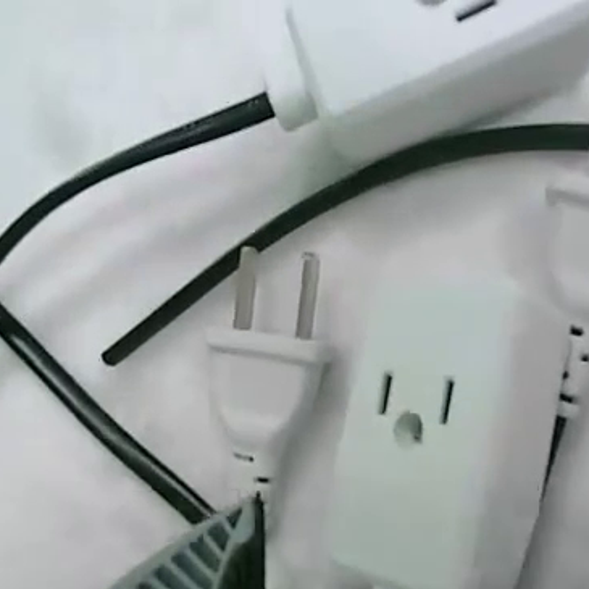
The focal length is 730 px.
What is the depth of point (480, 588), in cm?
10.6
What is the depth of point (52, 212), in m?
0.15
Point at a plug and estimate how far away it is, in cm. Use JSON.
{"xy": [267, 371], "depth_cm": 13.4}
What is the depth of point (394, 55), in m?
0.12
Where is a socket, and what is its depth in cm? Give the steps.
Position in the image: (428, 436)
Edge pixels: (341, 439), (543, 476)
Apparent span = sqrt((543 - 341)**2 + (476 - 439)**2) = 205 px
Physical span ~ 3.2 cm
Distance from the camera = focal length * physical span / apparent span = 730 * 3.2 / 205 = 11.4 cm
